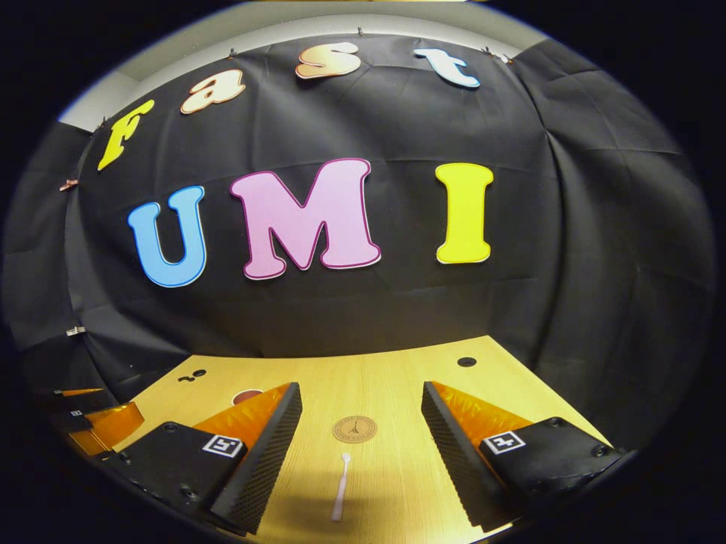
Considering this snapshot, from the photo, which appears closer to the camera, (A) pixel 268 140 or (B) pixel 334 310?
(A) pixel 268 140

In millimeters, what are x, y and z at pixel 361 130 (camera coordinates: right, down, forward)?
(0, -400, 507)

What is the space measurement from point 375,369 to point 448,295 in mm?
309

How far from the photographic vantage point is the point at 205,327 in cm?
65.1

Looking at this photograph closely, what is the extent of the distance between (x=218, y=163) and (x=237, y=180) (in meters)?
0.092

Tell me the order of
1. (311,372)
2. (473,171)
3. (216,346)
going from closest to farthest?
(473,171) < (311,372) < (216,346)

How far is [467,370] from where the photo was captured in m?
0.521

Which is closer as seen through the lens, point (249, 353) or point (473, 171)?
point (473, 171)

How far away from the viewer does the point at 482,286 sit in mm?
652

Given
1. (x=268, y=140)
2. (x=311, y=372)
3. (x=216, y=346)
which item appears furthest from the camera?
(x=216, y=346)

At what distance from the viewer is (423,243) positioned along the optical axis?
0.607 meters

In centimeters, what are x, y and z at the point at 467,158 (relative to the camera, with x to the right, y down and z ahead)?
(28.3, -34.5, 53.9)

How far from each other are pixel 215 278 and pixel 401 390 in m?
0.587

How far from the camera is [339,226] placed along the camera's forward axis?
57.2 cm

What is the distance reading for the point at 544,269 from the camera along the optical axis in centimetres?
62.4

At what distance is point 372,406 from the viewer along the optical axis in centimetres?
44.7

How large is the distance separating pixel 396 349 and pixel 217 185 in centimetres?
74.0

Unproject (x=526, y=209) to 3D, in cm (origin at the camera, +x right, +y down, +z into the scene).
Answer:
(49.0, -21.3, 58.2)

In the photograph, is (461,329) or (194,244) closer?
(194,244)

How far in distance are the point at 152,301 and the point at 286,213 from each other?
601 millimetres

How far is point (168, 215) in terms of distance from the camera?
1.660ft

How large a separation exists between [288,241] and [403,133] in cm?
42.8

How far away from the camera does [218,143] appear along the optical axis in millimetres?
475
